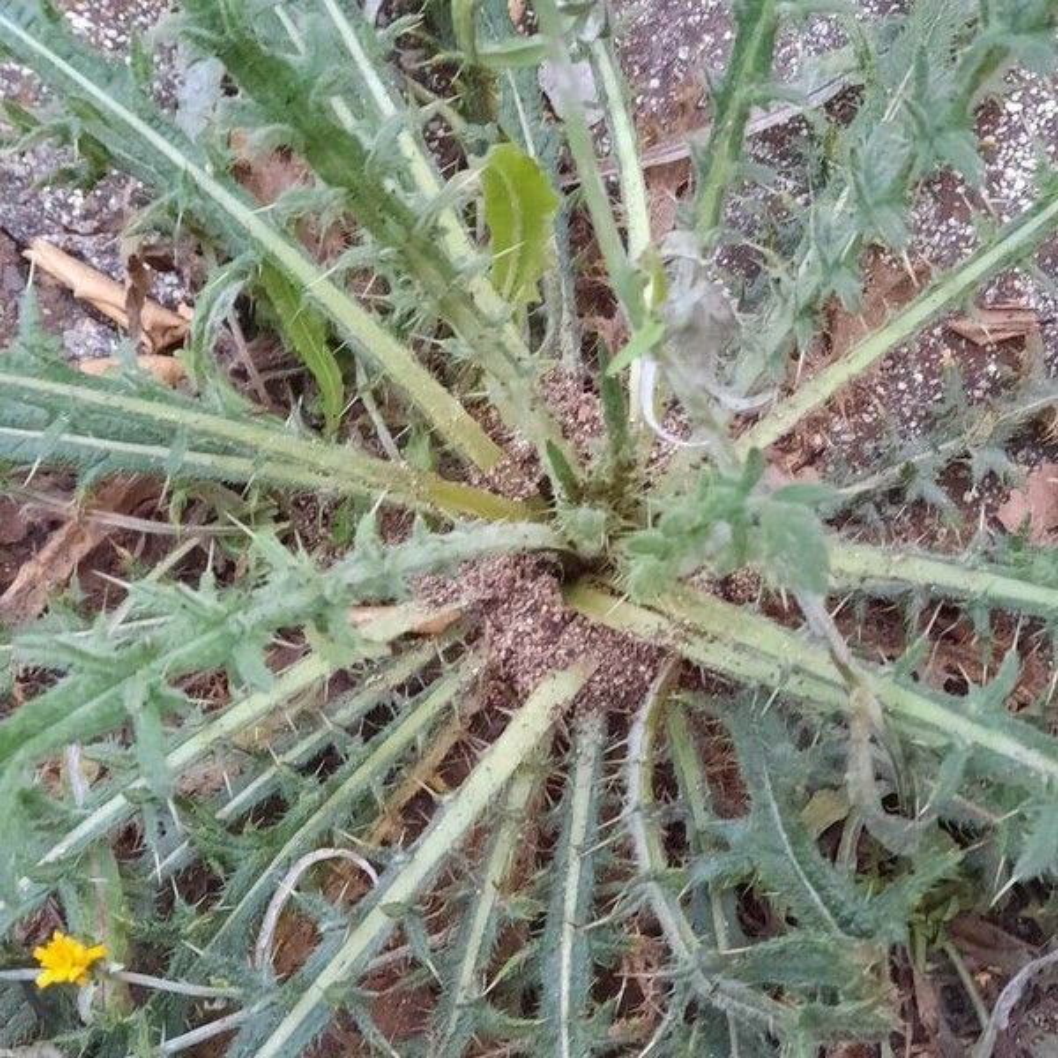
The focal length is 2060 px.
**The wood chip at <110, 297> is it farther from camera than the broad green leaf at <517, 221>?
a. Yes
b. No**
a. Yes

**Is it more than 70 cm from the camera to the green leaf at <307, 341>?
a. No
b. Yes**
a. No

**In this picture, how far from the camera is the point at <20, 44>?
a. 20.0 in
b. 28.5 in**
a. 20.0 in

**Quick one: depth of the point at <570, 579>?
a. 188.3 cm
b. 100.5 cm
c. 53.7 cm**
c. 53.7 cm

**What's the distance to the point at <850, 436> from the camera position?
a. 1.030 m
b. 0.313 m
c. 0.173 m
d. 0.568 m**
d. 0.568 m

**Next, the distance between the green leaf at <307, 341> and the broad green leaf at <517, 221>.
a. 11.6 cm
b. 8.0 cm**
b. 8.0 cm

